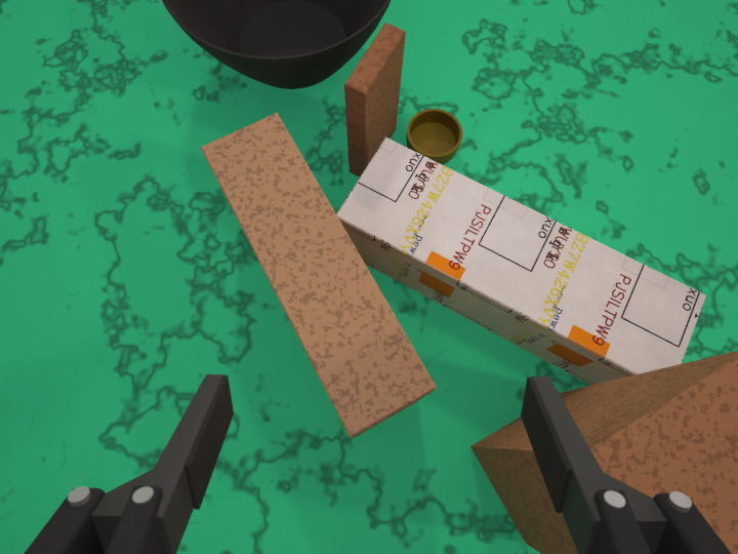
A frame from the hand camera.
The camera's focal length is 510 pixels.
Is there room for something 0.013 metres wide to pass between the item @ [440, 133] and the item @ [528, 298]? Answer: yes
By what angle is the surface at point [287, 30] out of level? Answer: 0°
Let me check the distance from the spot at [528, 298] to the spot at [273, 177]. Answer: 0.148 metres
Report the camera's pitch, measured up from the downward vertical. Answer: 18°
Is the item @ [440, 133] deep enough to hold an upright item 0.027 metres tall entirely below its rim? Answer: no
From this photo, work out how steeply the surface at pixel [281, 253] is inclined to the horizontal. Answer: 0°
